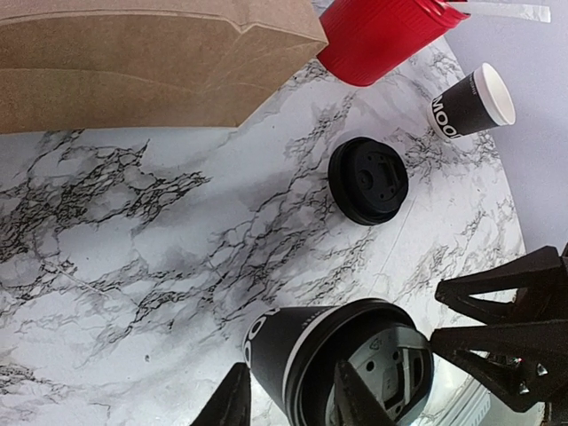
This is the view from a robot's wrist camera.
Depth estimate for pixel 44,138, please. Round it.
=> I'd estimate 0.17 m.
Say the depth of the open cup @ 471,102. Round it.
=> Roughly 0.31 m from the viewpoint.
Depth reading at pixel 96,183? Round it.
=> Somewhere near 0.19 m.
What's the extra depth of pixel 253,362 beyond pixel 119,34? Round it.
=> I'd say 0.07 m.
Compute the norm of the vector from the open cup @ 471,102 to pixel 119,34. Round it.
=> 0.37 m
